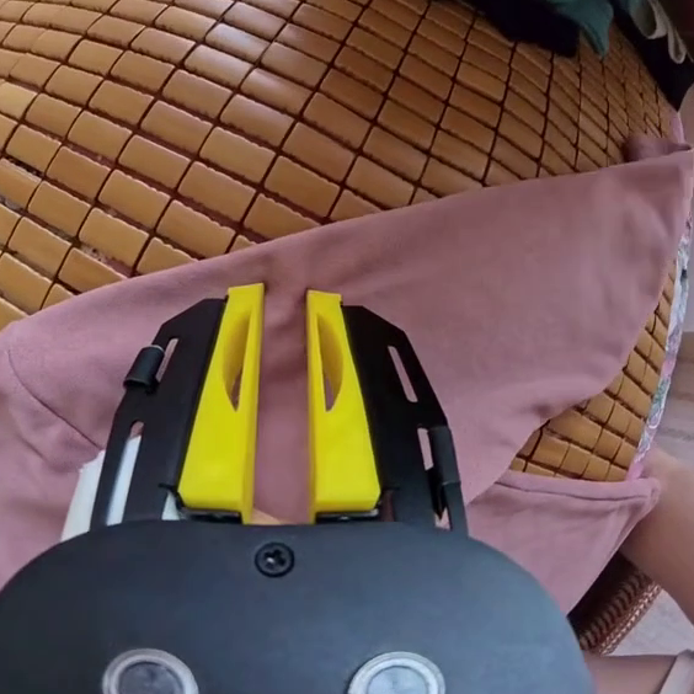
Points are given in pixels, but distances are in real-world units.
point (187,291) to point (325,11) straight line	209 millimeters.
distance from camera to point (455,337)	188 millimeters.
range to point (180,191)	151 millimeters.
